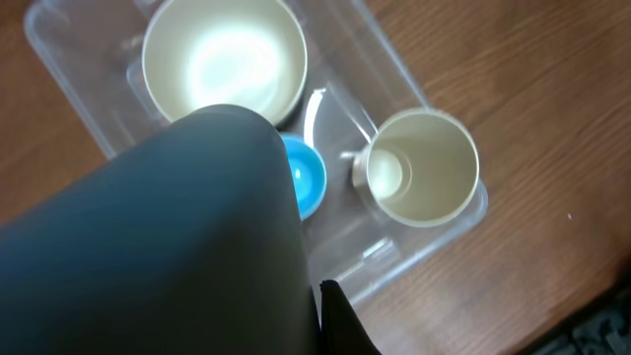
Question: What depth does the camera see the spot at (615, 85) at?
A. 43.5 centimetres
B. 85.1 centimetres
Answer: A. 43.5 centimetres

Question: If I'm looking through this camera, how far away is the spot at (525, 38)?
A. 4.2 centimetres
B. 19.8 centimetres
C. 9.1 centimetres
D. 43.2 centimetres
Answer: D. 43.2 centimetres

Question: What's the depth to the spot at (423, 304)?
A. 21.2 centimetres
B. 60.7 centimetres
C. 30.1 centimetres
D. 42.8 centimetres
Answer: D. 42.8 centimetres

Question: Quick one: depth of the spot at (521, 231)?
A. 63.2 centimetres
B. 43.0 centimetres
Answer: B. 43.0 centimetres

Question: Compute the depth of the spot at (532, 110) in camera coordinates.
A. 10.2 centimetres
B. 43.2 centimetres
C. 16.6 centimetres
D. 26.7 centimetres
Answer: B. 43.2 centimetres

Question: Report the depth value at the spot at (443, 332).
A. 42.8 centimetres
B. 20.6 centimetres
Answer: A. 42.8 centimetres

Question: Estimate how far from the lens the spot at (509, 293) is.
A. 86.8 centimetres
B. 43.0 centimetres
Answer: B. 43.0 centimetres

